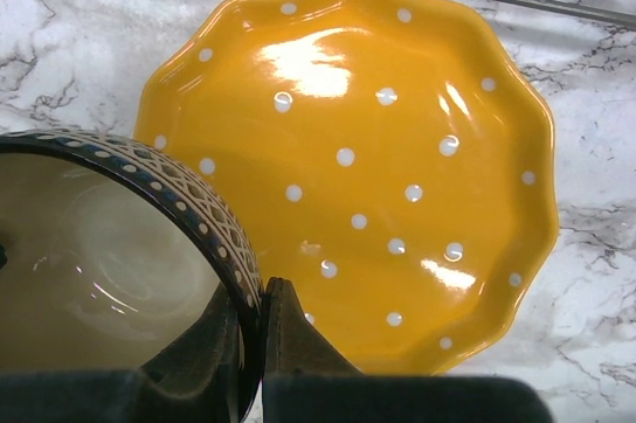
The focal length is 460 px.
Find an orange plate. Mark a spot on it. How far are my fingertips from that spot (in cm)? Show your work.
Where the fingertips would meet: pixel (262, 291), depth ≈ 14.9 cm
Orange plate: pixel (366, 125), depth ≈ 20.8 cm
Ahead = object depth - fingertip depth = 20.8 - 14.9 = 5.9 cm
Right of the fingertips ≈ 4.5 cm
Down from the fingertips ≈ -6.8 cm
Total distance = √(ahead² + right² + down²) = √(5.9² + 4.5² + (-6.8)²) = 10.1 cm
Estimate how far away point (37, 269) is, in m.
0.164
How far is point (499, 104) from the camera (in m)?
0.194
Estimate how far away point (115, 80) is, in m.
0.257
